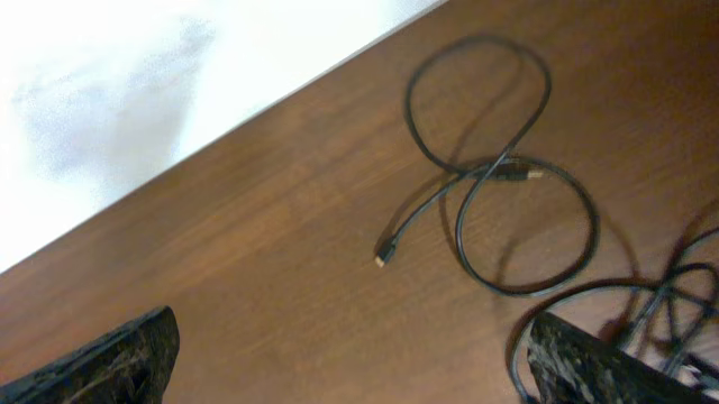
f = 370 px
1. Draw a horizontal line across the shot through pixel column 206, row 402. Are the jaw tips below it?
no
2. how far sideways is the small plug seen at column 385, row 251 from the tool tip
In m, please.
right by 0.028 m
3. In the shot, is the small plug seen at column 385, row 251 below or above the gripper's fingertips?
above
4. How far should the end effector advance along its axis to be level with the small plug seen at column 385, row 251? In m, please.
approx. 0.243 m
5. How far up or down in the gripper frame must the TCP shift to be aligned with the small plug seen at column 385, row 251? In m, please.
down by 0.130 m
